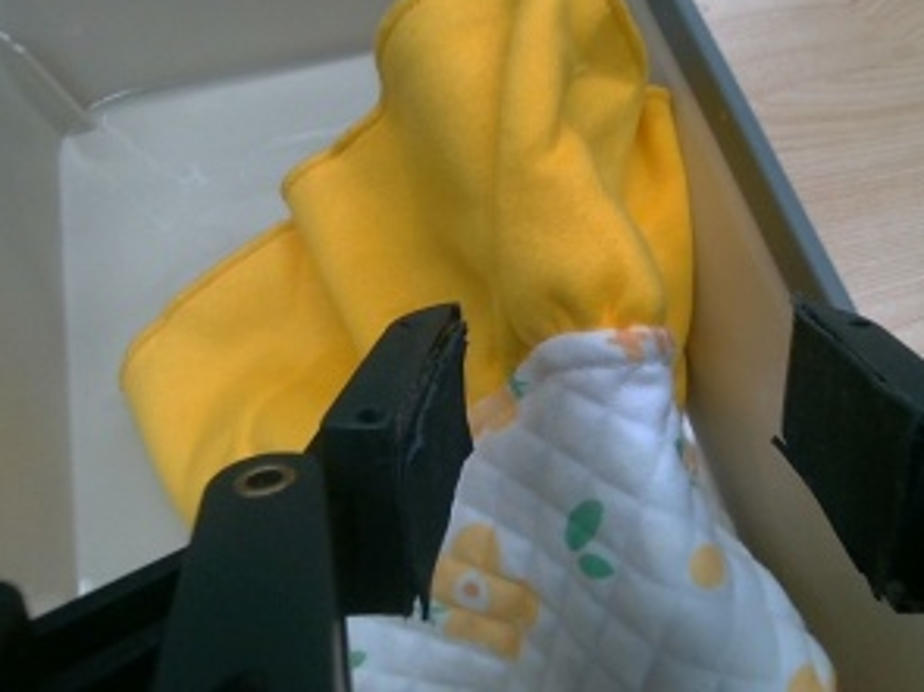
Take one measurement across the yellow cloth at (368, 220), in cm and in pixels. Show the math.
True size ≈ 12.7 cm
Edge pixels: (202, 279), (669, 116)
Apparent size = √((669 − 202)² + (279 − 116)²) = 495 px
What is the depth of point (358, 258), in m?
0.161
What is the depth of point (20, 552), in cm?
16.4
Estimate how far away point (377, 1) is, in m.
0.238
